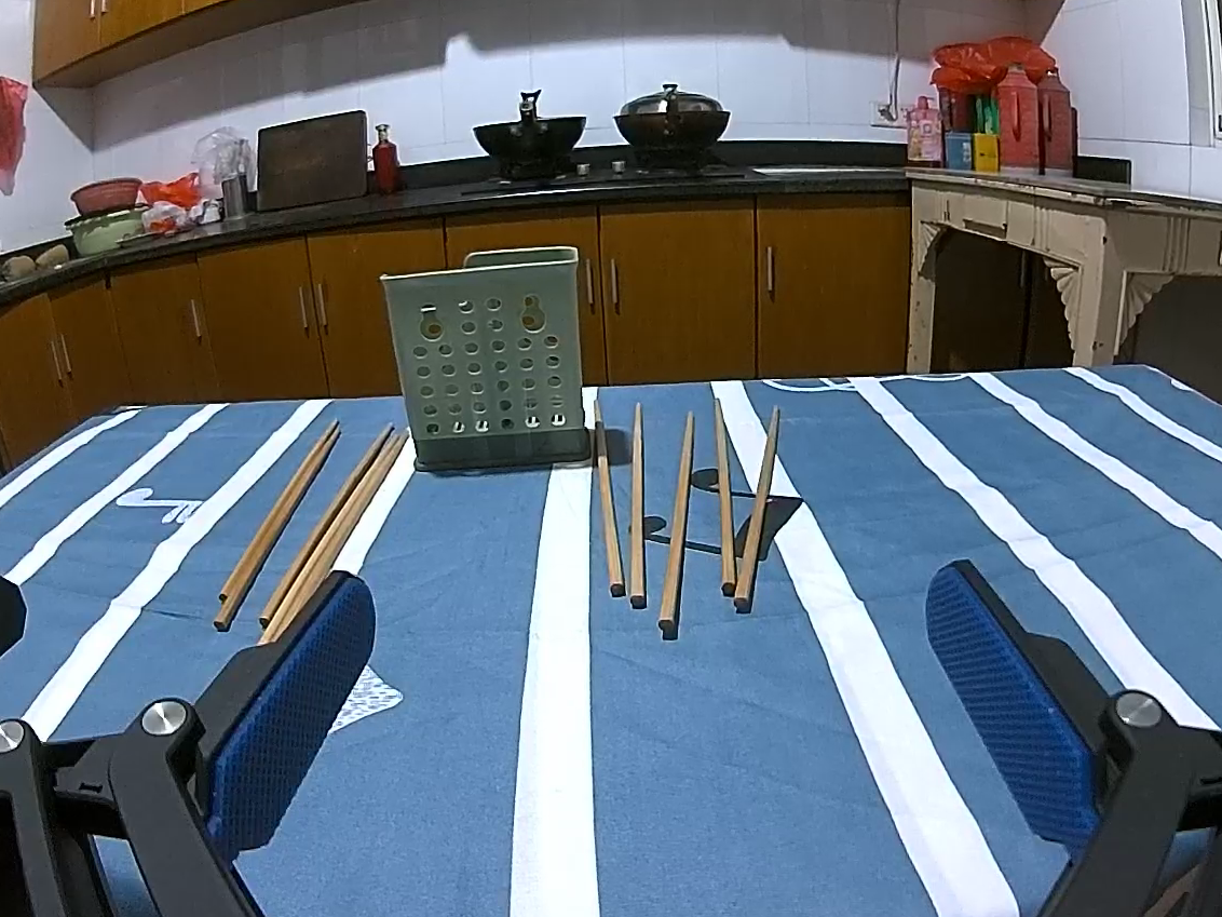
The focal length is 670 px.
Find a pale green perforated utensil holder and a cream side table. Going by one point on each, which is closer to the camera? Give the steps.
Pale green perforated utensil holder: at (489, 363), depth ≈ 44.5 cm
Cream side table: at (1129, 284), depth ≈ 82.7 cm
Comparison: 44.5 < 82.7
Closer to the camera: pale green perforated utensil holder
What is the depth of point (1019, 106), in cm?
166.8
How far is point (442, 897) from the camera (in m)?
0.163
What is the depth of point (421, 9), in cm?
186.4
